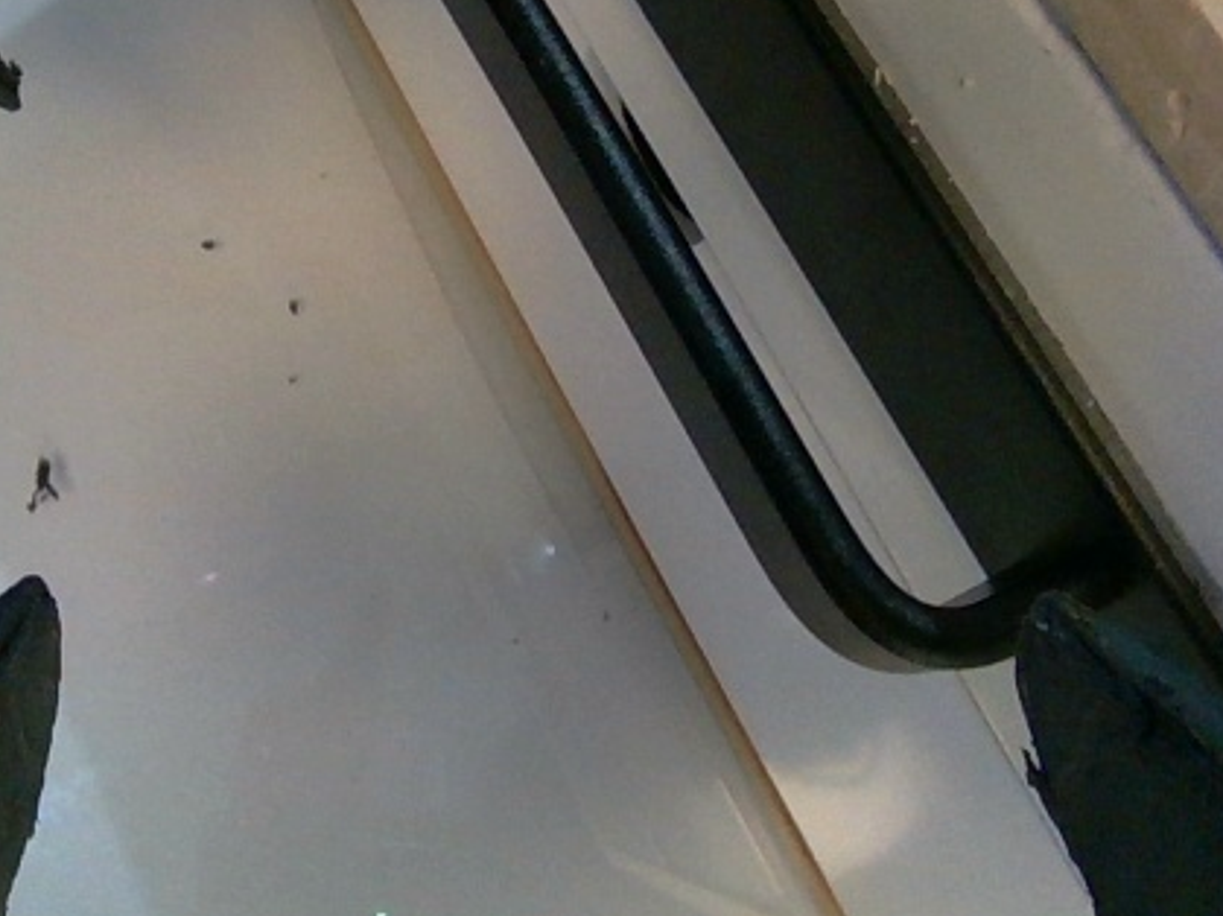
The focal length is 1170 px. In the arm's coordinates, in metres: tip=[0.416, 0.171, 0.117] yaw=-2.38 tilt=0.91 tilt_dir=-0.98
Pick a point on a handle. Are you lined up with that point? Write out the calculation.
Handle: pixel (675, 299)
Where the gripper would land, going straight down: (291, 742)
Offset right in the picture: about 0.024 m
Offset up in the picture: about 0.041 m
Picture right, in the arm's axes = (cos(yaw), sin(yaw)) = (cos(-2.38), sin(-2.38)) = (-0.724, -0.690)
Picture up, in the arm's axes = (-sin(yaw), cos(yaw)) = (0.690, -0.724)
Move = offset right * picture right + offset up * picture up = 0.024 * (-0.724, -0.690) + 0.041 * (0.690, -0.724) = (0.011, -0.046) m
Target = tip + move = (0.416, 0.171) + (0.011, -0.046) = (0.427, 0.125) m
Distance to move = sqrt(0.011^2 + (-0.046)^2) = 0.047 m
Lined up (within 0.02 m)? 0.047 >= 0.02, so no
